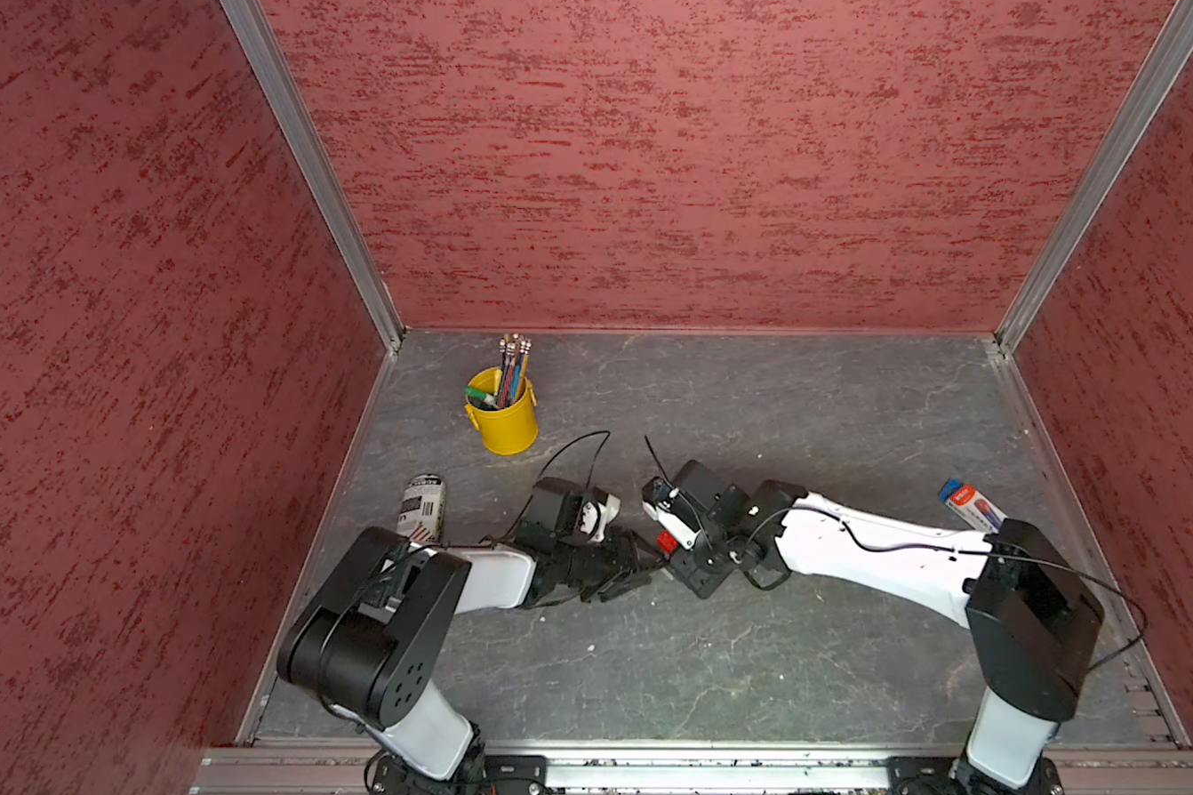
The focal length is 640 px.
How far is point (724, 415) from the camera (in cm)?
111.6
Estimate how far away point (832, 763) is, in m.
0.789
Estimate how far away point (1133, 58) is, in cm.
87.7
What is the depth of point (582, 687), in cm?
83.3
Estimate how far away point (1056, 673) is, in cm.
45.9
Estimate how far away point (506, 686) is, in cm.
83.3
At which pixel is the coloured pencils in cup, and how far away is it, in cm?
(515, 350), 97.0 cm
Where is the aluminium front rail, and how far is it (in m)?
(692, 788), 0.768 m
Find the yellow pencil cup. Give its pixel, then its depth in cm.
(505, 429), 101.0 cm
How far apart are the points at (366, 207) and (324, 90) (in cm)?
19.0
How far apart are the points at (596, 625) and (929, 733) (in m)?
0.445
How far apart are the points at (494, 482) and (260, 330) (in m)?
0.389
